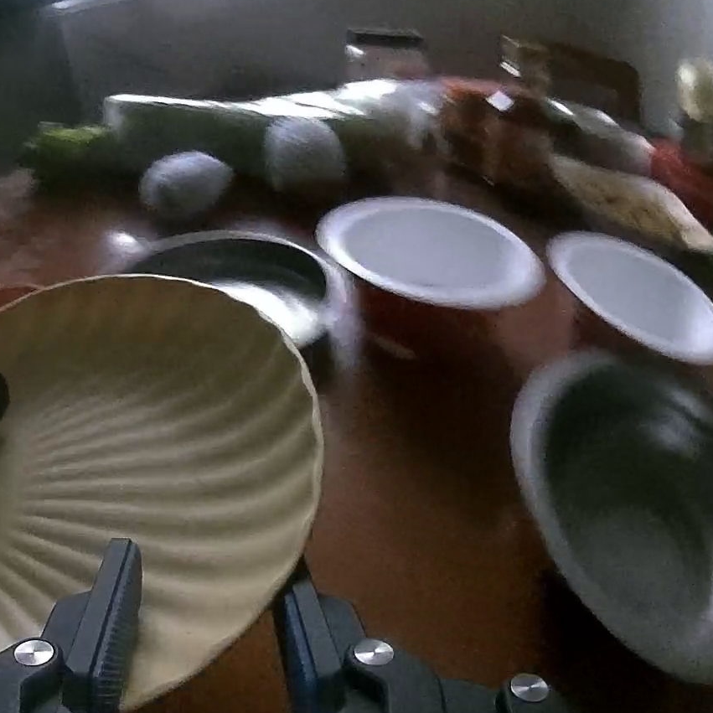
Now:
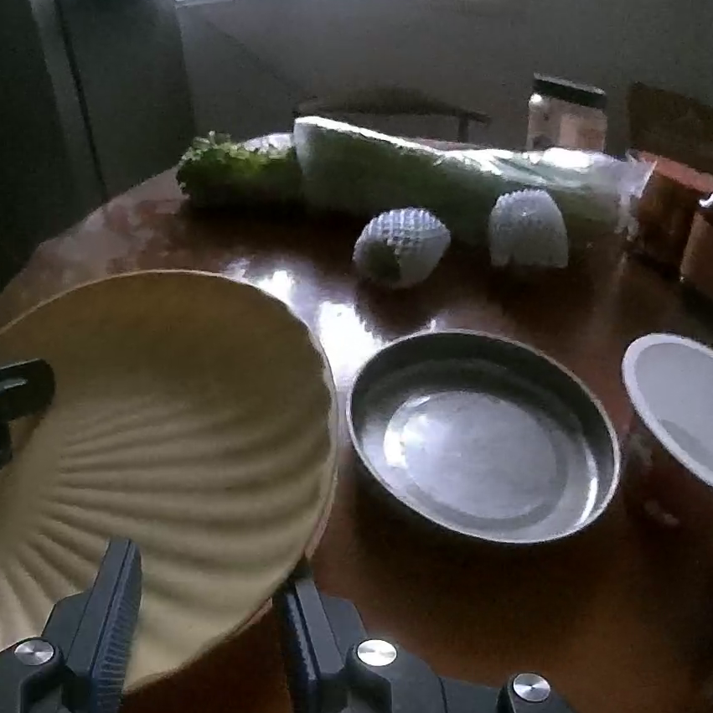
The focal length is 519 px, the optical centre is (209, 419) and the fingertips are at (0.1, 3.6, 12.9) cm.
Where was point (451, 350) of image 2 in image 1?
[203, 253]
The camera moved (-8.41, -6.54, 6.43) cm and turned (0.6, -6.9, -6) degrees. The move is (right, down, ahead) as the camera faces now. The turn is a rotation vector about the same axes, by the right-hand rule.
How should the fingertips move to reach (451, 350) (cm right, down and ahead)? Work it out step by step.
In image 1: (203, 253)
Lens distortion: too large to triangulate
Estimated depth ≈ 26.1 cm
Right of the camera ≈ 13.3 cm
Down from the camera ≈ -3.8 cm
Offset = (right, down, depth) − fingertips = (13.3, -3.8, 26.1) − (0.1, 3.6, 12.9) = (13.2, -7.4, 13.2) cm
If I closed now, would that point be between the fingertips? no
